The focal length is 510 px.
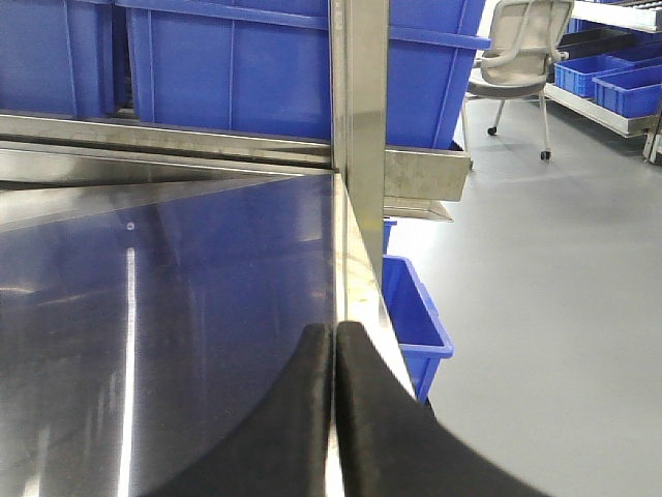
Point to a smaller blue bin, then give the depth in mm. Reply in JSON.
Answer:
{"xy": [416, 312], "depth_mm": 1177}

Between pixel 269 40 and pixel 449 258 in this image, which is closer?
pixel 269 40

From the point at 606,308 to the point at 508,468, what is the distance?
0.769 m

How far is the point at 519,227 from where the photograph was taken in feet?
7.145

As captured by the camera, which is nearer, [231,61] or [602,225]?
[231,61]

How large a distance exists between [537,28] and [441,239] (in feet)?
4.120

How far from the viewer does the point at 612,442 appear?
120.1 centimetres

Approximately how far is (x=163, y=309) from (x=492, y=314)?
56.22 inches

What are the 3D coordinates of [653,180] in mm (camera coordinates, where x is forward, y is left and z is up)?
(2576, -1638, 265)

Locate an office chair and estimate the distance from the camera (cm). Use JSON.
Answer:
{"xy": [517, 53], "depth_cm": 256.6}

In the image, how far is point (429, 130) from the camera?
2.351ft

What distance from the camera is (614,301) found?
1686 mm

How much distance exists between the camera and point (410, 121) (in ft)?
2.328

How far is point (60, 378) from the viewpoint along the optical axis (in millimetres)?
320

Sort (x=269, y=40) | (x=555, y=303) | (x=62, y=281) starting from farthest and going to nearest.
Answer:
(x=555, y=303) > (x=269, y=40) > (x=62, y=281)

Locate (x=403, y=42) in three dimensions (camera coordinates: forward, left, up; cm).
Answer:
(65.8, -9.9, 24.5)

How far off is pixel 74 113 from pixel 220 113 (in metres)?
0.186

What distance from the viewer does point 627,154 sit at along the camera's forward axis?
2.920m

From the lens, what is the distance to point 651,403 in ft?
4.285
